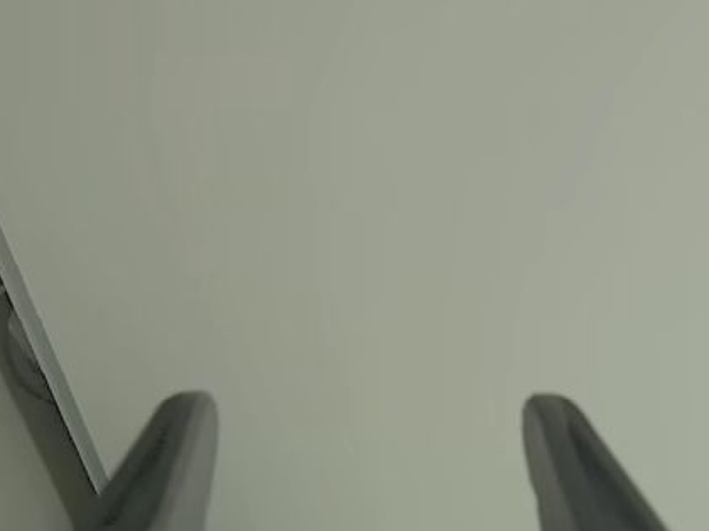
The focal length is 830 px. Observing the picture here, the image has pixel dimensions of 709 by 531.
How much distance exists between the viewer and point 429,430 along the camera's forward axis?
820 mm

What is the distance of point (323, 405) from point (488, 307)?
19.9 centimetres

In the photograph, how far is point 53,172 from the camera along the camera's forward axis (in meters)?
0.74

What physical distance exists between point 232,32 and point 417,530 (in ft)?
1.80

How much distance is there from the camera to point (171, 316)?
0.79 m

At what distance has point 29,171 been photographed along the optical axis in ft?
2.43

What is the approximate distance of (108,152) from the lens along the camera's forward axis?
2.371 feet

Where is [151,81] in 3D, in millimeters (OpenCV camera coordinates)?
(-161, -145, 688)

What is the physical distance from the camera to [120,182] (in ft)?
2.41

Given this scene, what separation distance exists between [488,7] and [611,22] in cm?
9.1

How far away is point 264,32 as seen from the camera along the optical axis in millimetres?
658

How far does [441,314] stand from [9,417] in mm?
481

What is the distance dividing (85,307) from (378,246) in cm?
29.3

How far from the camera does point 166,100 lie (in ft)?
2.28

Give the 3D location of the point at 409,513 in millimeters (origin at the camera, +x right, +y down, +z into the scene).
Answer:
(61, 272, 878)

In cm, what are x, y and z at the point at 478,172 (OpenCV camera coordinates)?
(10.3, -7.6, 68.9)

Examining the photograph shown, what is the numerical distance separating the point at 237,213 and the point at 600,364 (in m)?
0.36

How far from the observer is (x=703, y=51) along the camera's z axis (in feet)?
2.04
